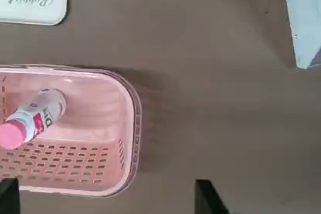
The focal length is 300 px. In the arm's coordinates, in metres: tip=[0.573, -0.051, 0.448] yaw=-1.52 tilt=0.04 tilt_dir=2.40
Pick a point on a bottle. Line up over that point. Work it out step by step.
Bottle: pixel (32, 120)
Spot straight below the gripper: (128, 92)
Offset right in the picture ≈ -0.144 m
Offset up in the picture ≈ -0.045 m
Picture right, in the arm's axes = (cos(yaw), sin(yaw)) = (cos(-1.52), sin(-1.52)) = (0.051, -0.999)
Picture up, in the arm's axes = (-sin(yaw), cos(yaw)) = (0.999, 0.051)
Move = offset right × picture right + offset up × picture up = -0.144 × (0.051, -0.999) + (-0.045) × (0.999, 0.051) = (-0.052, 0.142) m
Target = tip + move = (0.573, -0.051) + (-0.052, 0.142) = (0.521, 0.091) m
Distance to move = √((-0.052)² + 0.142²) = 0.151 m
Lined up before moving (within 0.02 m)? 0.151 ≥ 0.02, so no
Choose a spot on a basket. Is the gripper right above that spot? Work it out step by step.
Basket: pixel (43, 186)
Spot straight below the gripper: (128, 92)
Offset right in the picture ≈ -0.135 m
Offset up in the picture ≈ -0.154 m
Picture right, in the arm's axes = (cos(yaw), sin(yaw)) = (cos(-1.52), sin(-1.52)) = (0.051, -0.999)
Picture up, in the arm's axes = (-sin(yaw), cos(yaw)) = (0.999, 0.051)
Move = offset right × picture right + offset up × picture up = -0.135 × (0.051, -0.999) + (-0.154) × (0.999, 0.051) = (-0.161, 0.127) m
Target = tip + move = (0.573, -0.051) + (-0.161, 0.127) = (0.412, 0.076) m
Distance to move = √((-0.161)² + 0.127²) = 0.205 m
Lined up (within 0.02 m)? 0.205 ≥ 0.02, so no
